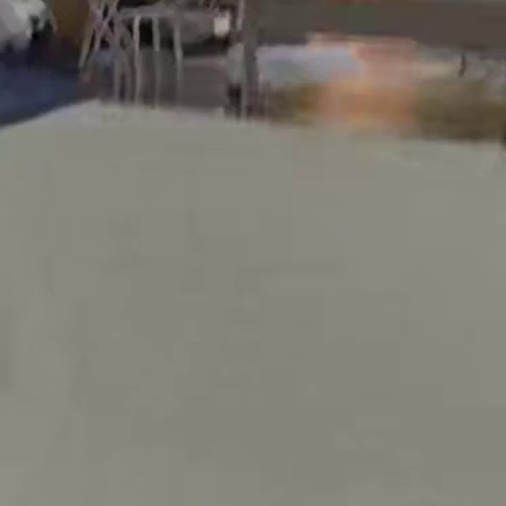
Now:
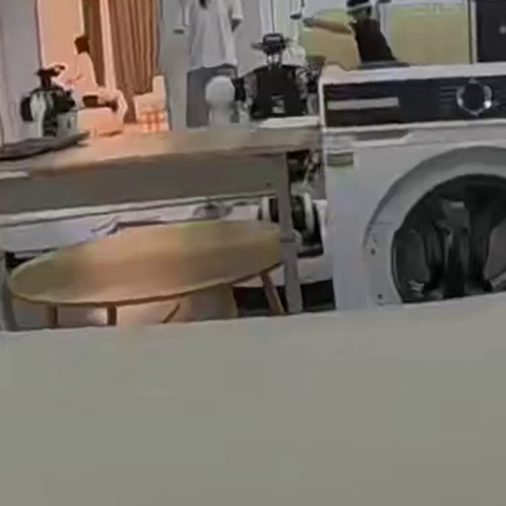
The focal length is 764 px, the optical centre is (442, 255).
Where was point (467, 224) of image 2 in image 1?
out of view
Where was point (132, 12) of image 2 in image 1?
out of view
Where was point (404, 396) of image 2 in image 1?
out of view
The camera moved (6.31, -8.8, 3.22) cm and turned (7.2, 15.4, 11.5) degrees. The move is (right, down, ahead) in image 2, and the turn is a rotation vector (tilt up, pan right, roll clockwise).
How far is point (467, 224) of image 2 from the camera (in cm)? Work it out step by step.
In image 1: out of view, so can't triangulate
Depth ≈ 153.9 cm
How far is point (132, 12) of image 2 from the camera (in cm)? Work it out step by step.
In image 1: out of view, so can't triangulate
Depth ≈ 607.5 cm
